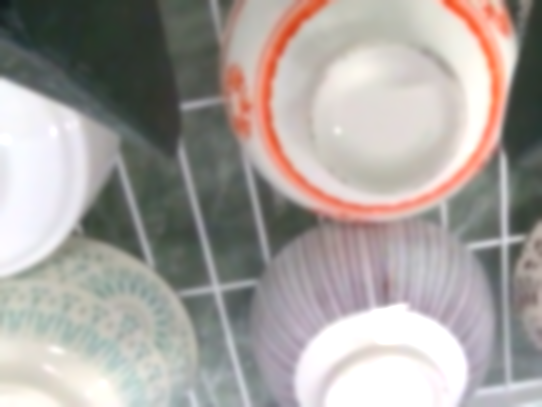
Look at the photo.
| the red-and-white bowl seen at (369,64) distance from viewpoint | 0.169 metres |
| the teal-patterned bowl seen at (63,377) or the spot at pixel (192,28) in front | the spot at pixel (192,28) |
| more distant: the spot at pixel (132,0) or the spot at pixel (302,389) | the spot at pixel (302,389) |
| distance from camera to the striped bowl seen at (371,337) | 0.221 metres |
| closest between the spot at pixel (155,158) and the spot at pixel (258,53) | the spot at pixel (258,53) |
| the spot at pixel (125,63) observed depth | 0.093 metres |
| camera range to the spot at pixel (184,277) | 0.325 metres |
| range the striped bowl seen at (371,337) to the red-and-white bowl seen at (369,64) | 0.105 metres |
